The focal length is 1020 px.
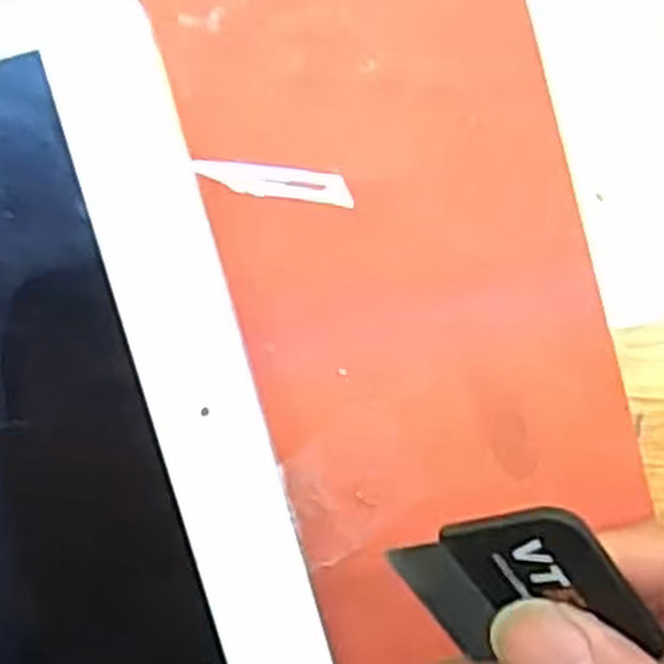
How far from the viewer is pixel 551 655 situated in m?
0.179

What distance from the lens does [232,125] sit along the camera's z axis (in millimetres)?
238

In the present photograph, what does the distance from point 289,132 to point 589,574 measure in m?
0.121

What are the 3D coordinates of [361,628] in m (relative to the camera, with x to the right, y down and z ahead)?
(0.006, 0.065, 0.223)

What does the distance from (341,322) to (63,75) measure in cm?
8.5

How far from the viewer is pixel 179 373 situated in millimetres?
194

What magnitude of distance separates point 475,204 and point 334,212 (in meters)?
0.034

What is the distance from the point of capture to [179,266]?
0.193 m

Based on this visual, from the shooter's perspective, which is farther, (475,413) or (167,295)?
(475,413)

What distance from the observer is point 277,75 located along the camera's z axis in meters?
0.242

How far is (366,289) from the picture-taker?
0.775 feet

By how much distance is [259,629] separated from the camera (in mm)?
202

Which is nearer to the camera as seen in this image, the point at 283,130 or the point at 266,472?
the point at 266,472

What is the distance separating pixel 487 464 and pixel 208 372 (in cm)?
7.3

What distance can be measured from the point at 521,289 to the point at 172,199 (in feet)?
0.300

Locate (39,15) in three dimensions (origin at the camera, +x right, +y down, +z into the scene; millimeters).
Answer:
(-52, -56, 177)

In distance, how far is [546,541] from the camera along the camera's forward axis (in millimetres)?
175

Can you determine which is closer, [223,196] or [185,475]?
[185,475]

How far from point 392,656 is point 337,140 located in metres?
0.118

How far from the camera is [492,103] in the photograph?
0.250 metres

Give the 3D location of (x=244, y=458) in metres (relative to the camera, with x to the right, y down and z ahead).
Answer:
(-0.017, 0.025, 0.200)
